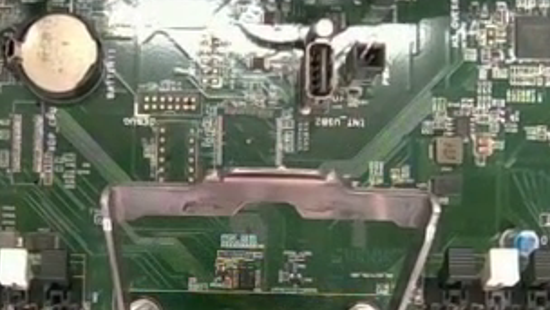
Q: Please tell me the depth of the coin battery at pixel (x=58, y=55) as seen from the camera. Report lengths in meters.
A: 0.179 meters
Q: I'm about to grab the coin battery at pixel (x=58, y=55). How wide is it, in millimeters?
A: 23 millimeters
